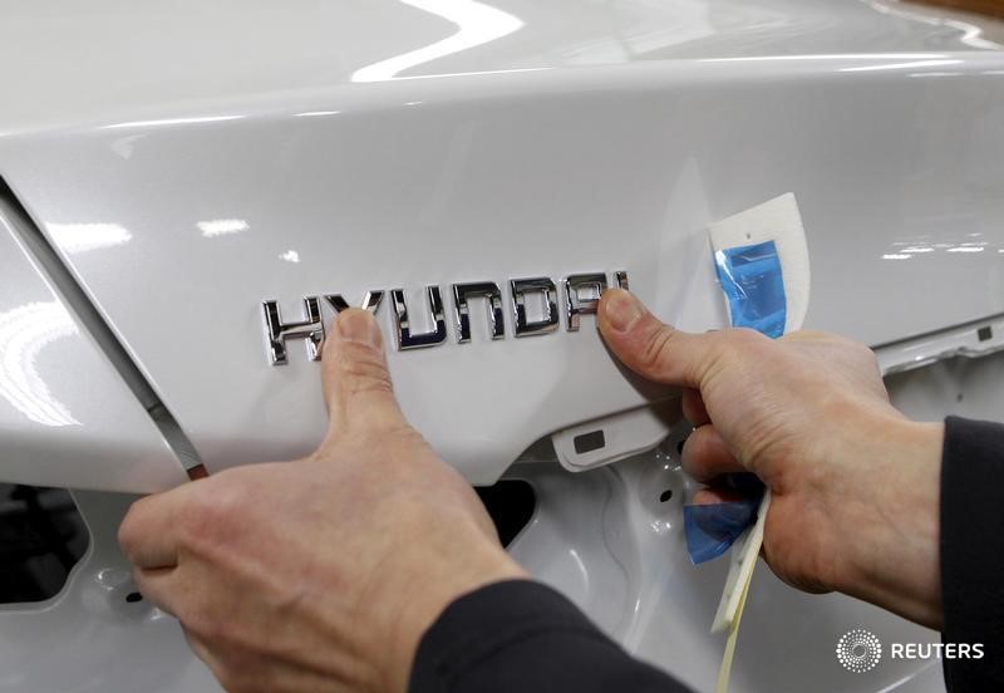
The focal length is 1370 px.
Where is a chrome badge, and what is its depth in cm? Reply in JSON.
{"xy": [434, 311], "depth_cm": 65.6}
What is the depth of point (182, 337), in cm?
61.8
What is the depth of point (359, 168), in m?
0.645
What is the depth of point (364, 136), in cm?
64.5
